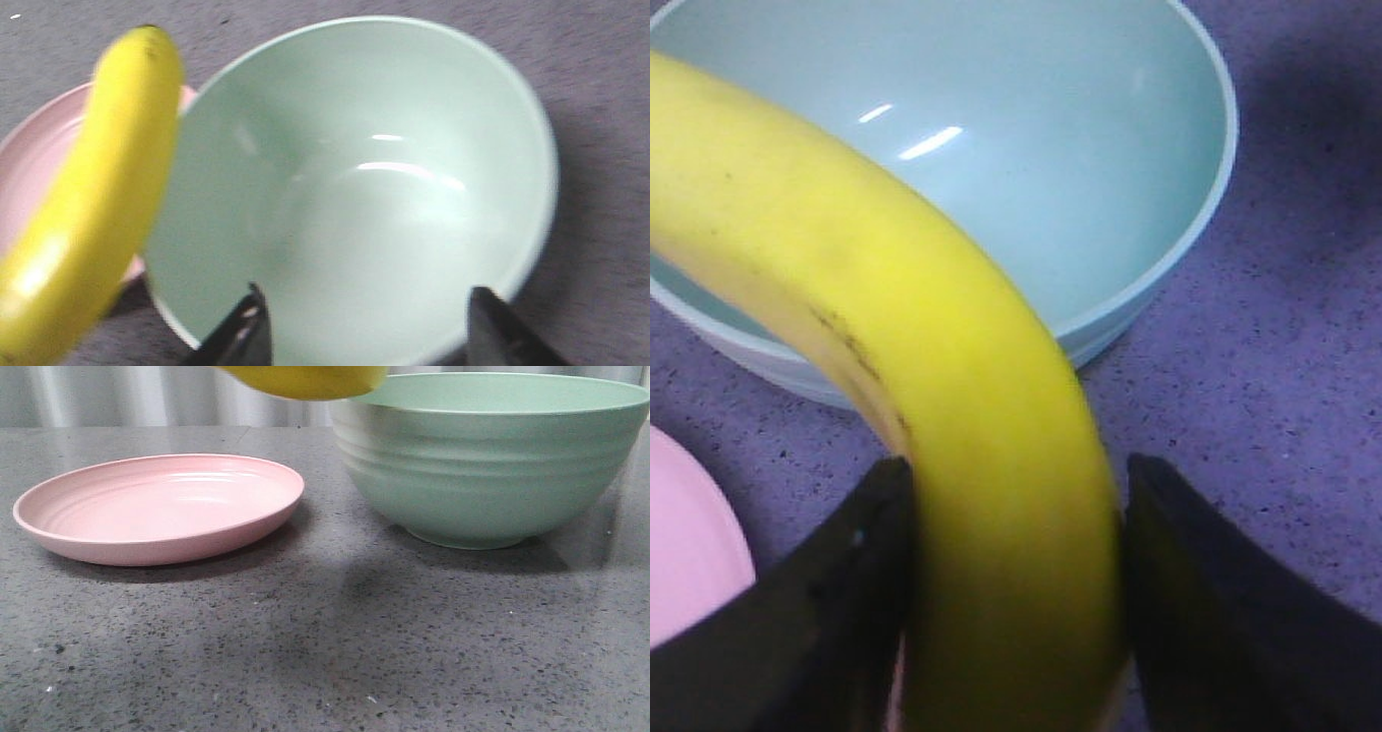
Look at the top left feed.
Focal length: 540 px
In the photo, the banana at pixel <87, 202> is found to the left of the gripper.
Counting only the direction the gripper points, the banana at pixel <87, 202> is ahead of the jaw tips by 0.089 metres.
